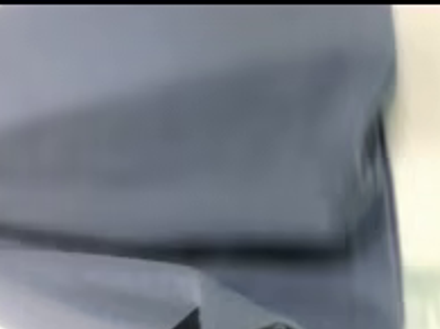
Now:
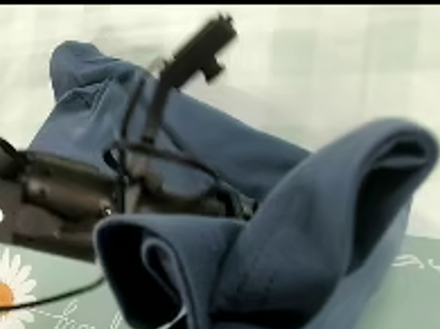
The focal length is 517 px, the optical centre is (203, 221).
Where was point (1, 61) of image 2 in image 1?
out of view
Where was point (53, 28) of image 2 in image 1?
out of view
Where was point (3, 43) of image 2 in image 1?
out of view
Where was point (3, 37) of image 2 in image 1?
out of view
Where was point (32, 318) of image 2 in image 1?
out of view
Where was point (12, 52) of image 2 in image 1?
out of view
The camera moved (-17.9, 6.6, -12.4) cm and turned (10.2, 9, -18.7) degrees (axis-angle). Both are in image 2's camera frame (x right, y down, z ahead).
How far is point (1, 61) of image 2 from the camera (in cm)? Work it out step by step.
Match in image 1: out of view, so can't triangulate
Depth ≈ 63.4 cm
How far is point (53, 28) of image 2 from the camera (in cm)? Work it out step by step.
Match in image 1: out of view, so can't triangulate
Depth ≈ 58.5 cm
